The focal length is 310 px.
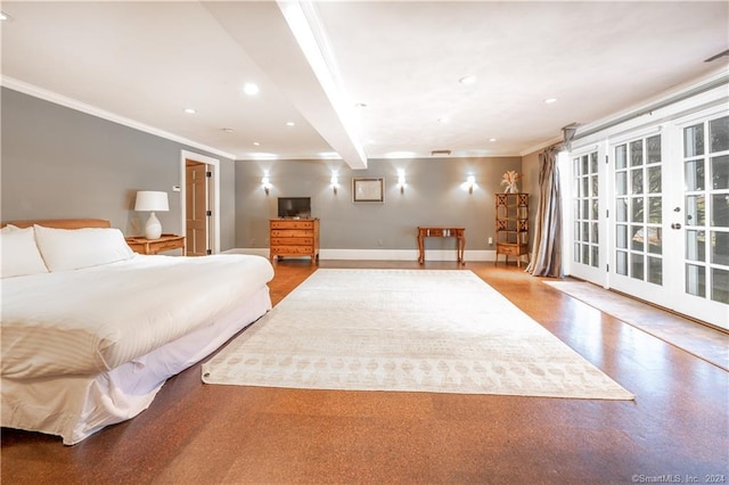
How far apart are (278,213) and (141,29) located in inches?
196

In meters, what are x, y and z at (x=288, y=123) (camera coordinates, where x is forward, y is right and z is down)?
(4.43, -1.07, -1.68)

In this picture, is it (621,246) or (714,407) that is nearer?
(714,407)

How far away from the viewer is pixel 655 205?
3.47 metres

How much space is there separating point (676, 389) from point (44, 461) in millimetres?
3181

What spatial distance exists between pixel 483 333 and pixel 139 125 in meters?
5.18

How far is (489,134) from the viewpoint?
5.10 metres

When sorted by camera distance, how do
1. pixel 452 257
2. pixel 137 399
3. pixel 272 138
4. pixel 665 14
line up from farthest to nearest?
pixel 452 257, pixel 272 138, pixel 665 14, pixel 137 399

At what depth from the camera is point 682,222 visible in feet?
10.2

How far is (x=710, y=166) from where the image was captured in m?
2.84

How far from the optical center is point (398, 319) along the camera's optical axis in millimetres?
3039

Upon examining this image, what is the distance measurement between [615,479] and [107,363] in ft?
6.97

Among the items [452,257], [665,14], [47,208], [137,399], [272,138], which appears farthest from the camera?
[452,257]

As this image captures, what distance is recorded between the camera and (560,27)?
7.01ft

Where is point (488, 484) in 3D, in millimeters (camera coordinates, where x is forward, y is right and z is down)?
(1190, 469, 919)

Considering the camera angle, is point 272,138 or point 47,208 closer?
point 47,208

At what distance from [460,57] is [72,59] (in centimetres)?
320

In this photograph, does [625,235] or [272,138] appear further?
[272,138]

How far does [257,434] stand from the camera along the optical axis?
147 centimetres

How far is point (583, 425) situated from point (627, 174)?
3.64 meters

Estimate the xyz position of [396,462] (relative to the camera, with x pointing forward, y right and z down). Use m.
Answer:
(1.30, 0.13, 0.91)

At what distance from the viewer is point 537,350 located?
2.33m

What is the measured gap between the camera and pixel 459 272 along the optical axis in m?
5.46
